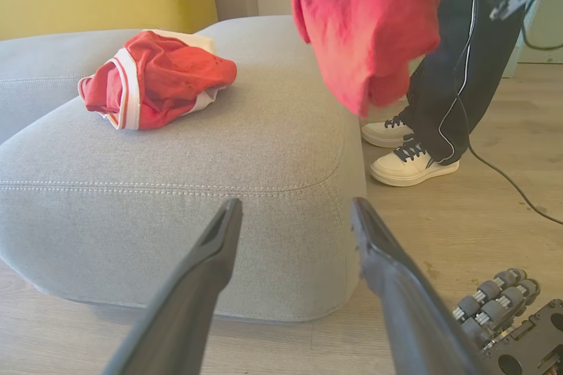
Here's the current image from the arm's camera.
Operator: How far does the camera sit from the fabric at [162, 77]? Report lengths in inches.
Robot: About 13.4 inches.
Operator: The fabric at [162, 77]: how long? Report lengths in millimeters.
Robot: About 203 millimeters, I think.
